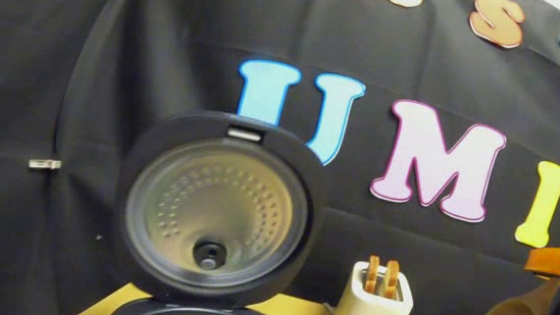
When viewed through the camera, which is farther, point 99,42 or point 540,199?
point 99,42

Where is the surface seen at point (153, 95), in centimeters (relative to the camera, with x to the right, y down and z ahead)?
(-33.7, -20.2, 82.7)

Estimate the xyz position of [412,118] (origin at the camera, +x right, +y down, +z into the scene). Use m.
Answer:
(0.339, -0.124, 0.791)

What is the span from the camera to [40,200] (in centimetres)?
73.2

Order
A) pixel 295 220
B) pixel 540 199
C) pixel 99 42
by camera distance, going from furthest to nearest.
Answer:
pixel 99 42
pixel 540 199
pixel 295 220

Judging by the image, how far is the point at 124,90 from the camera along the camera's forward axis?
0.846 metres

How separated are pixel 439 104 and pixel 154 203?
0.755 metres

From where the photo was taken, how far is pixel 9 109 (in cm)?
58.8

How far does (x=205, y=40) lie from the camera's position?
2.794ft

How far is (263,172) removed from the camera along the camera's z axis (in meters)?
0.332

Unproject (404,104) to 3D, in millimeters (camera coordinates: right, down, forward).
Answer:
(318, -166, 795)

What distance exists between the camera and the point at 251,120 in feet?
1.012

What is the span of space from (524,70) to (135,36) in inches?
45.64

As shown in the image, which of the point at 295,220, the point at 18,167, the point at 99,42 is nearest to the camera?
the point at 295,220

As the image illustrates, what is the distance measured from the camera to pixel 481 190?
2.483 ft

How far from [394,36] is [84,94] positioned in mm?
886

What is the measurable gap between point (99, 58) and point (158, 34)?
0.645ft

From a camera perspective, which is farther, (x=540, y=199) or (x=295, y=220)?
(x=540, y=199)

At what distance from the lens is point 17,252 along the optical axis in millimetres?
638

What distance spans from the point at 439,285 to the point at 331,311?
1.059ft

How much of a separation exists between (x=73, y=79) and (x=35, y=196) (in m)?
0.393

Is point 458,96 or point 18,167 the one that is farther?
point 458,96

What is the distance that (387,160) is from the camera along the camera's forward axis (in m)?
0.792
